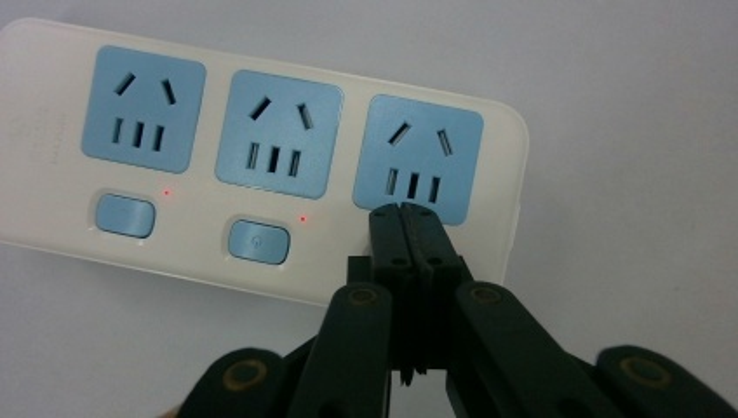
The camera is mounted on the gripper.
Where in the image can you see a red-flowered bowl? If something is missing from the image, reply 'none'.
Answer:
none
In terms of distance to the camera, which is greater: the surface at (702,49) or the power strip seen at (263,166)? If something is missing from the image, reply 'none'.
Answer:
surface at (702,49)
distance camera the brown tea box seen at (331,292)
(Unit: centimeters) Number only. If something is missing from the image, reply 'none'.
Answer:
none
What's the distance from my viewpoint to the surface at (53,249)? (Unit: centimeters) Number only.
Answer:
11.5
